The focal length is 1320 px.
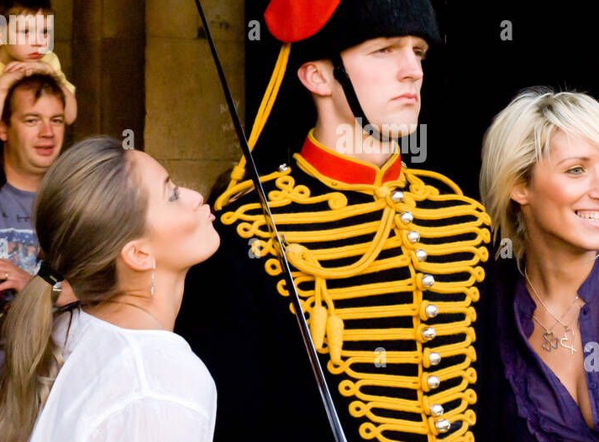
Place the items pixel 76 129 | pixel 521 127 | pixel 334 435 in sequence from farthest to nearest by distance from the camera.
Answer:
1. pixel 76 129
2. pixel 521 127
3. pixel 334 435

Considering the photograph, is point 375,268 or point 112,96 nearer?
point 375,268

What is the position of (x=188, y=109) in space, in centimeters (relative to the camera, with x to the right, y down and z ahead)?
(-38, -38, 453)

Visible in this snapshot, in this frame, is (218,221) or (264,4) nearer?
(218,221)

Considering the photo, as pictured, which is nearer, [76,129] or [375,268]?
[375,268]

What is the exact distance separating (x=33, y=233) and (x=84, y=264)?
1399mm

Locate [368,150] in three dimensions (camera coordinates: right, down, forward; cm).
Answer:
(13, -13, 240)

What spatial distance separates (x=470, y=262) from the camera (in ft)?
7.94

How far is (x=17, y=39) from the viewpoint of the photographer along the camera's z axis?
151 inches

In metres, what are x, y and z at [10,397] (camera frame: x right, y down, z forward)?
(-0.47, 0.29, 2.22)

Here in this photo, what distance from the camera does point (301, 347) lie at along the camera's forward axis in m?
2.28

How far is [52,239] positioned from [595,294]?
1057mm

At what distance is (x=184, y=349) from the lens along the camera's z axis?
2.17 m

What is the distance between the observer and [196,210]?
223cm

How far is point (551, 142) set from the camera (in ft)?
8.31

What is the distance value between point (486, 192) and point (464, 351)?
1.32ft

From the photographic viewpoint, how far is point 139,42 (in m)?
4.49

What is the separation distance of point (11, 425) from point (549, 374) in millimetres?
1009

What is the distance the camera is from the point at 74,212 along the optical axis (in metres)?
2.20

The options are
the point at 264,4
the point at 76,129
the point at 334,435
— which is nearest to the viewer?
the point at 334,435

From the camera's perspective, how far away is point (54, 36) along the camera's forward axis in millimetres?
4610

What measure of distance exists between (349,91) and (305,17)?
158 mm

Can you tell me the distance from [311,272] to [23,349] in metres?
0.50
